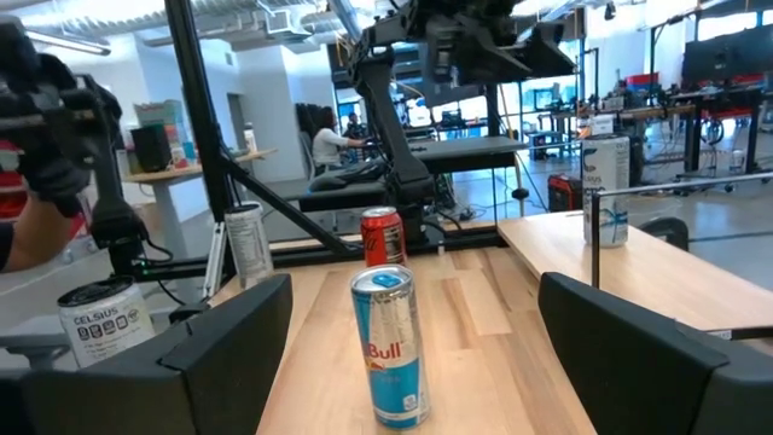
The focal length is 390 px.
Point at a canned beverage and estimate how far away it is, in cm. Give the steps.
Position in the image: (382, 284)
Edges: (362, 351), (421, 343)
Size in pixels = √((421 − 362)² + (351 − 343)²) = 60 px
Physical size ≈ 5.0 cm
Depth = focal length × physical size / size in pixels = 390 × 5.0 / 60 = 32.5 cm
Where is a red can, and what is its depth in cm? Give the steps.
Position in the image: (379, 224)
Edges: (363, 237), (404, 235)
Size in pixels = √((404 − 363)² + (237 − 235)²) = 41 px
Physical size ≈ 6.4 cm
Depth = focal length × physical size / size in pixels = 390 × 6.4 / 41 = 60.9 cm
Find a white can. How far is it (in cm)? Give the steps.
Position in the image: (245, 228)
Edges: (231, 248), (267, 241)
Size in pixels = √((267 − 231)² + (248 − 241)²) = 37 px
Physical size ≈ 5.5 cm
Depth = focal length × physical size / size in pixels = 390 × 5.5 / 37 = 58.0 cm
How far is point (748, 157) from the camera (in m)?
3.869
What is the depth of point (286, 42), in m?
4.845
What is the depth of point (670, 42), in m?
4.292
